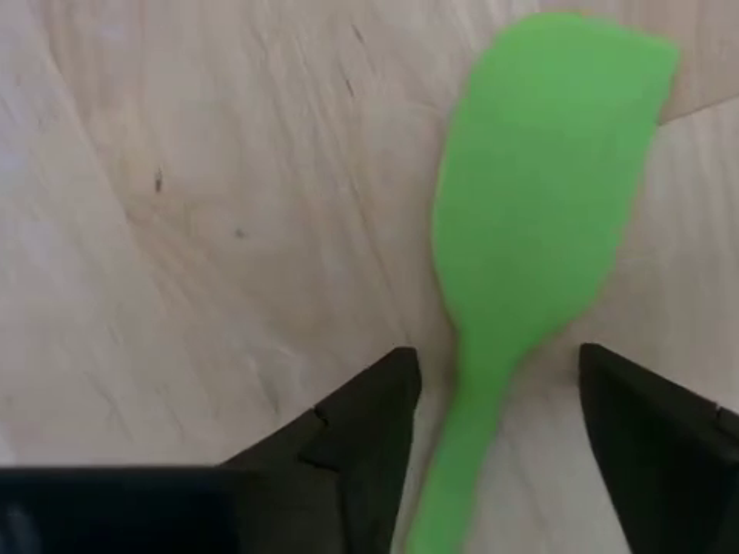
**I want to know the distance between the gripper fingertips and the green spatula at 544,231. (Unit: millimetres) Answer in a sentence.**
The green spatula at 544,231 sits 35 millimetres from the gripper's fingertips.

